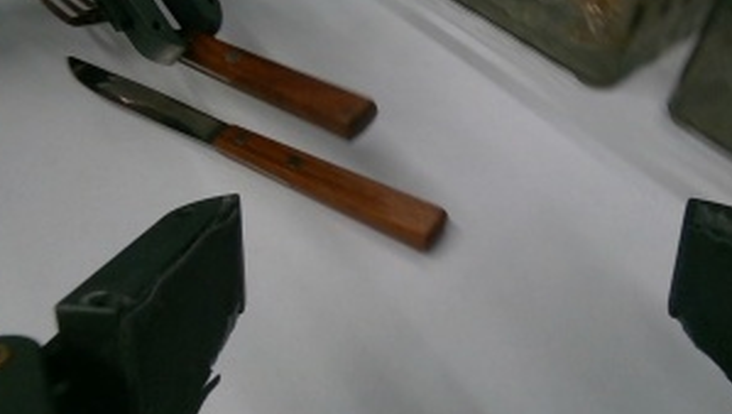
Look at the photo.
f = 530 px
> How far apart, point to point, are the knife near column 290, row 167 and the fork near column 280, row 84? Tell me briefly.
It's about 3.3 centimetres.
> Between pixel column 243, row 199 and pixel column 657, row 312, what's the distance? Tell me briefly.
Looks like 14.9 centimetres.
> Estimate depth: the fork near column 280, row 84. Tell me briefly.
The depth is 18.3 centimetres.
